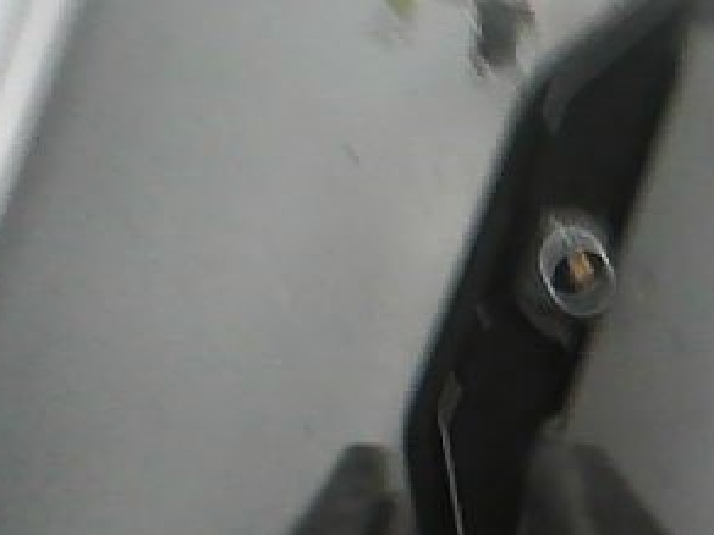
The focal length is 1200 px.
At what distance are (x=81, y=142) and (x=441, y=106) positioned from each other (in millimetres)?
300

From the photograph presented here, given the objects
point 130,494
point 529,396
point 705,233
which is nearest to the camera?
point 705,233

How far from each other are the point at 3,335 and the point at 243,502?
0.24 metres

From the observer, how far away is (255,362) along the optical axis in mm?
1017

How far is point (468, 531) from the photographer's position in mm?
905

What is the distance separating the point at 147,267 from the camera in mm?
1018

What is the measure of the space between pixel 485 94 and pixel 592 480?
3.078 ft

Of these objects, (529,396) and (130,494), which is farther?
(130,494)

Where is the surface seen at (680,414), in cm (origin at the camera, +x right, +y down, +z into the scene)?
(19.1, 8.7, 69.6)

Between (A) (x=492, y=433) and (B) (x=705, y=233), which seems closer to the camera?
(B) (x=705, y=233)

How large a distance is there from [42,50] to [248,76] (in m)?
0.68

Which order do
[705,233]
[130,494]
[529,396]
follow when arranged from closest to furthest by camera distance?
1. [705,233]
2. [529,396]
3. [130,494]

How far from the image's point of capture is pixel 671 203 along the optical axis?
79.9cm

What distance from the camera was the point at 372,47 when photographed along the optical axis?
1026 mm

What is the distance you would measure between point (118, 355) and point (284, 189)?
0.633 feet

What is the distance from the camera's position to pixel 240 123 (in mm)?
1023

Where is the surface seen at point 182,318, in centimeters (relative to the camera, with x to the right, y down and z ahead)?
(-14.4, 4.3, 101.7)

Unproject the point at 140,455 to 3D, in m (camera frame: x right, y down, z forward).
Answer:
(-0.176, 0.154, 1.011)

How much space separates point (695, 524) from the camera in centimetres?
64.4

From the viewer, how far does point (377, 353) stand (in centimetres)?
102.0

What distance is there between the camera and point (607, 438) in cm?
77.2

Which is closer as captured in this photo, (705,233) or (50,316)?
(705,233)

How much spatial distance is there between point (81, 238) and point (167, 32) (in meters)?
0.18
